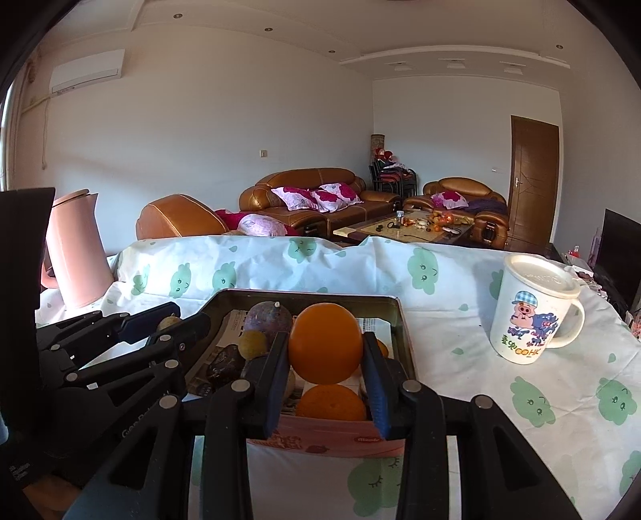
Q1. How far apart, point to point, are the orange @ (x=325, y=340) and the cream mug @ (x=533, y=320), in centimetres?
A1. 20.8 cm.

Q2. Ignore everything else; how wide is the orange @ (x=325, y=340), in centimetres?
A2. 3.3 cm.

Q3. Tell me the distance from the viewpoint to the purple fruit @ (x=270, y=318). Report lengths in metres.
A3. 0.222 m.

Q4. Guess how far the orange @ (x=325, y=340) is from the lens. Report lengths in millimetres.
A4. 104 mm.

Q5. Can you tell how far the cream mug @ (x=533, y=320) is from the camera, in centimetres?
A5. 16.7 cm.

